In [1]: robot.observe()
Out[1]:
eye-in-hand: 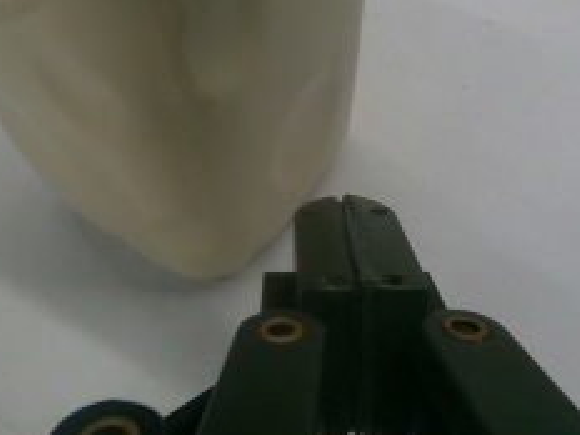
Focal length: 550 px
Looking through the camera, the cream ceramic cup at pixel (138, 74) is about 3.6 inches away.
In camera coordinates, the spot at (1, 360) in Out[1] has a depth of 6.0 inches.
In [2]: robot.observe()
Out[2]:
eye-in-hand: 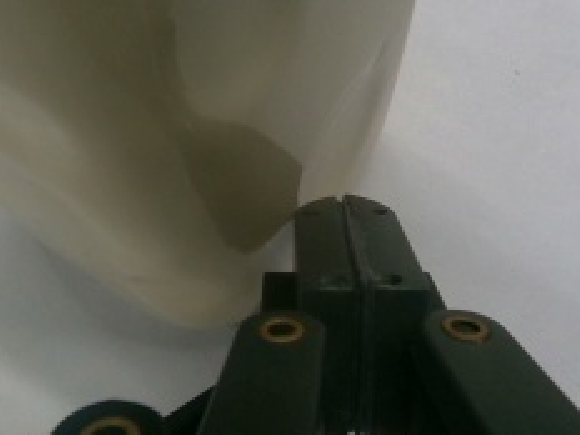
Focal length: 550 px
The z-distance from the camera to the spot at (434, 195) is 5.7 inches.
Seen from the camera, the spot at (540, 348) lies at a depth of 4.9 inches.
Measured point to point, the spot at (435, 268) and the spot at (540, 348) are 1.2 inches apart.
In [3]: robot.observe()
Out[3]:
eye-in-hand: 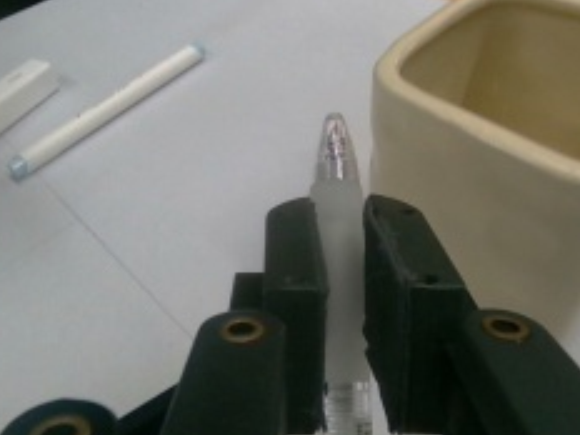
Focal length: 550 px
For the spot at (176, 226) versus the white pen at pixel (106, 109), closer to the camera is the spot at (176, 226).
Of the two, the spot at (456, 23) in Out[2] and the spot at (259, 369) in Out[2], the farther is the spot at (456, 23) in Out[2].
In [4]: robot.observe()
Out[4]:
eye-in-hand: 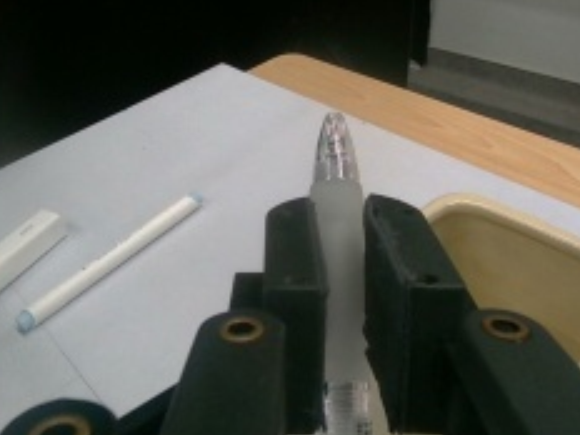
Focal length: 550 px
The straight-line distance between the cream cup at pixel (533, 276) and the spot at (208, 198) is 10.0 inches.
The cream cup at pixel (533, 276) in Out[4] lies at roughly 8.3 inches from the camera.
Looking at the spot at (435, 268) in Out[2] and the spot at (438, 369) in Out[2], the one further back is the spot at (435, 268) in Out[2].
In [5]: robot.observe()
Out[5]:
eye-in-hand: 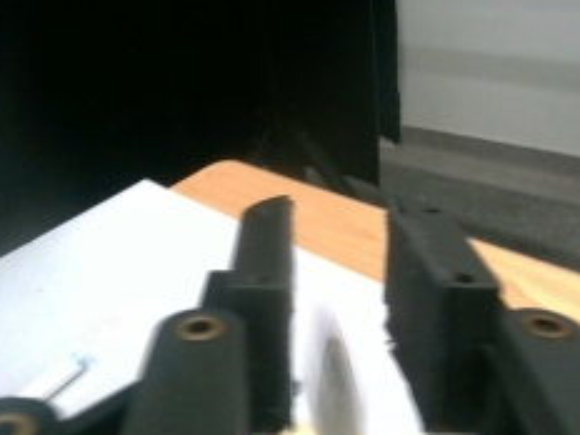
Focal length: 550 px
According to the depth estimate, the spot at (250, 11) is 51.1 inches from the camera.
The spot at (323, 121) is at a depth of 55.2 inches.
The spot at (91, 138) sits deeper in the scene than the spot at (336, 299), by 27.4 inches.
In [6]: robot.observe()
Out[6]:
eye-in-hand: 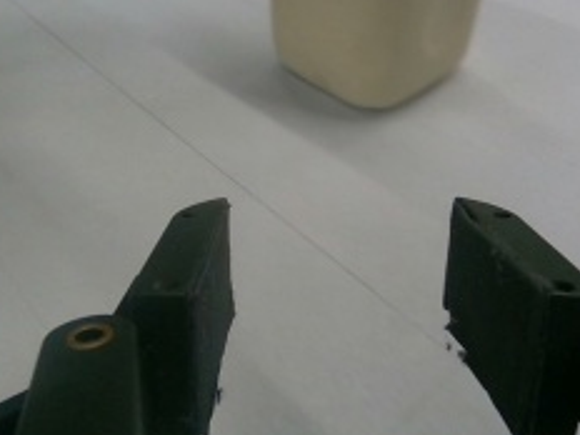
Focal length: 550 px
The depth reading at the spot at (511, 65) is 11.2 inches.
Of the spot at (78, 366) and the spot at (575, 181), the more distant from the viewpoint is the spot at (575, 181).
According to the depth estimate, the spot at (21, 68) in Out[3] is 13.5 inches from the camera.
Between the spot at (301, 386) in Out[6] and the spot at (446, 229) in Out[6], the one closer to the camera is the spot at (301, 386) in Out[6].
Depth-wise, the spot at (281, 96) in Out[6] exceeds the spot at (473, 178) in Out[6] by 1.7 inches.
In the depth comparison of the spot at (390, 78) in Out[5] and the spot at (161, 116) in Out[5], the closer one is the spot at (161, 116) in Out[5].
